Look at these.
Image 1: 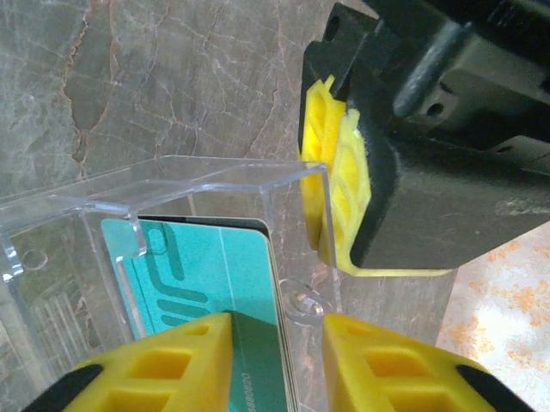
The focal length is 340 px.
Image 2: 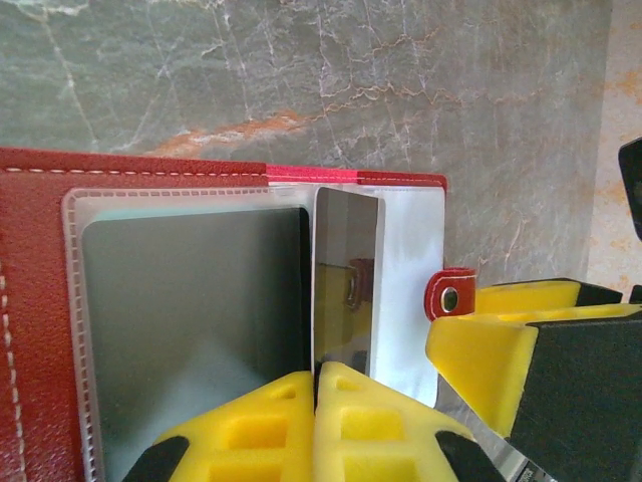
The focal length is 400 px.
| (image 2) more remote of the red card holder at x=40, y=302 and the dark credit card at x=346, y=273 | The dark credit card. |
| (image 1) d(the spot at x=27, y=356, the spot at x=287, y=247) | 148mm. |
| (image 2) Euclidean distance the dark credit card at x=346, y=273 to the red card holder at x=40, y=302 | 77mm. |
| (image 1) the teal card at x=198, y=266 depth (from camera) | 87mm. |
